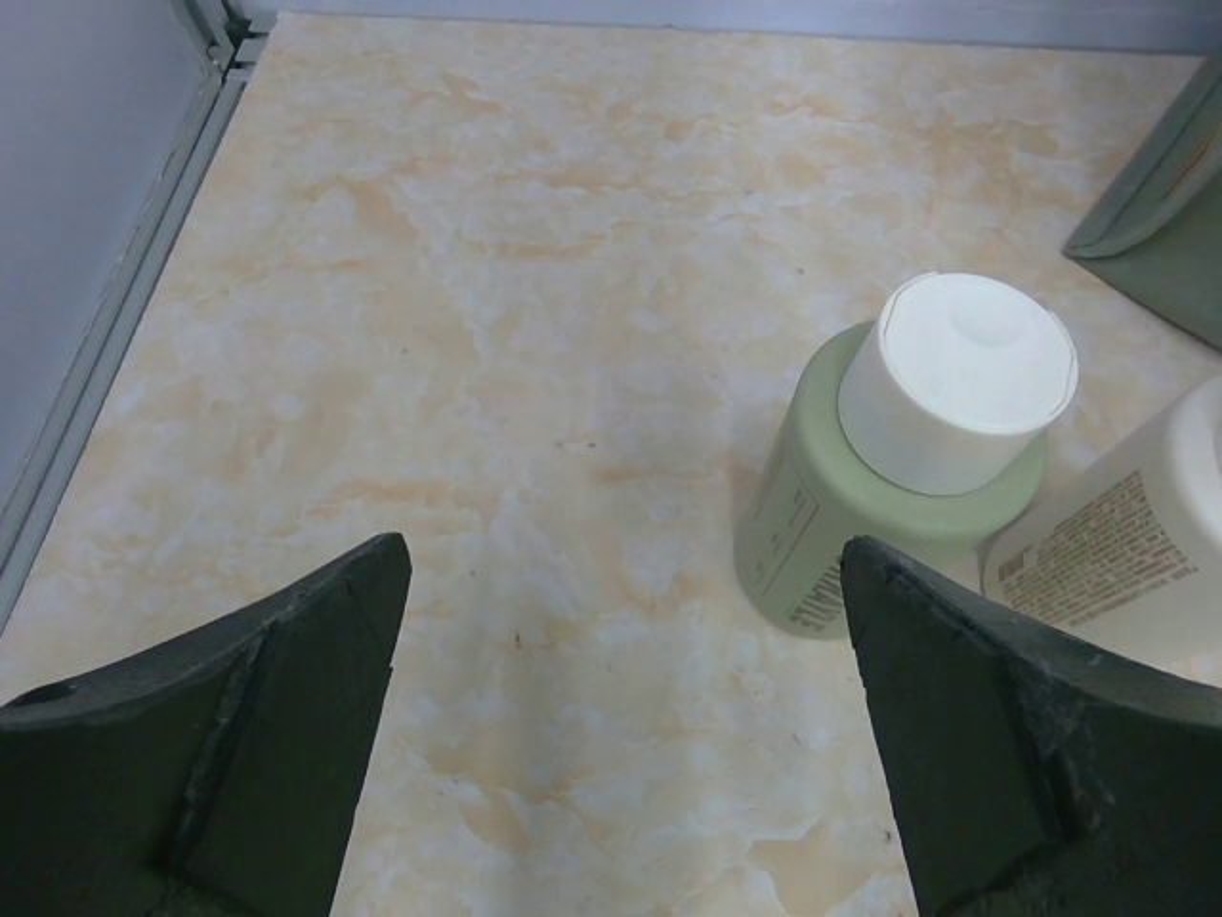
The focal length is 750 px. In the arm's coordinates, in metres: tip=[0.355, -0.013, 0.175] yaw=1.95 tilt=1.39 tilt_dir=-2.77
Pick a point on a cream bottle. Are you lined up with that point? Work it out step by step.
Cream bottle: pixel (1127, 554)
Going straight down, the gripper lands at: (632, 711)
Gap right in the image: about 0.143 m
Gap up in the image: about 0.025 m
Image right, in the arm's axes = (cos(yaw), sin(yaw)) = (cos(1.95), sin(1.95)) = (-0.370, 0.929)
Image up, in the arm's axes = (-sin(yaw), cos(yaw)) = (-0.929, -0.370)
Move = gap right * image right + gap up * image up = 0.143 * (-0.370, 0.929) + 0.025 * (-0.929, -0.370) = (-0.076, 0.124) m
Goal = tip + move = (0.355, -0.013) + (-0.076, 0.124) = (0.279, 0.111) m
Length of the move = sqrt((-0.076)^2 + 0.124^2) = 0.145 m
Lined up (within 0.02 m)? 0.145 >= 0.02, so no
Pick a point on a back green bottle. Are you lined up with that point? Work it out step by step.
Back green bottle: pixel (898, 478)
Going straight down, the gripper lands at: (632, 711)
Gap right in the image: about 0.069 m
Gap up in the image: about 0.033 m
Image right, in the arm's axes = (cos(yaw), sin(yaw)) = (cos(1.95), sin(1.95)) = (-0.370, 0.929)
Image up, in the arm's axes = (-sin(yaw), cos(yaw)) = (-0.929, -0.370)
Move = gap right * image right + gap up * image up = 0.069 * (-0.370, 0.929) + 0.033 * (-0.929, -0.370) = (-0.056, 0.052) m
Goal = tip + move = (0.355, -0.013) + (-0.056, 0.052) = (0.299, 0.039) m
Length of the move = sqrt((-0.056)^2 + 0.052^2) = 0.076 m
Lined up (within 0.02 m)? 0.076 >= 0.02, so no
